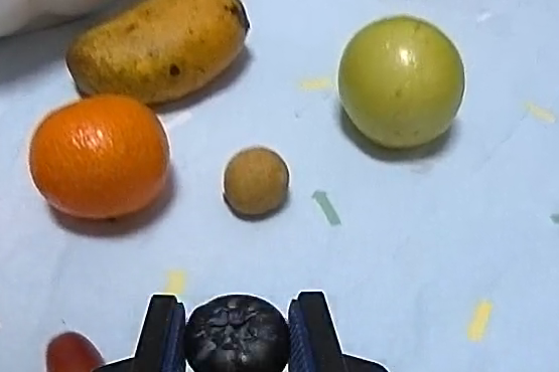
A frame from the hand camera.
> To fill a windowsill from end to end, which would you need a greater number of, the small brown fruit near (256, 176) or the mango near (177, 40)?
the small brown fruit
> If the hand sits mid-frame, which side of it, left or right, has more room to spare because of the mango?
right
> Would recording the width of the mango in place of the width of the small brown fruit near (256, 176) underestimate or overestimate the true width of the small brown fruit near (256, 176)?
overestimate
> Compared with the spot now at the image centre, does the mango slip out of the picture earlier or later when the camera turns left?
later
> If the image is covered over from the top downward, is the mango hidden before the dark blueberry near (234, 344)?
yes
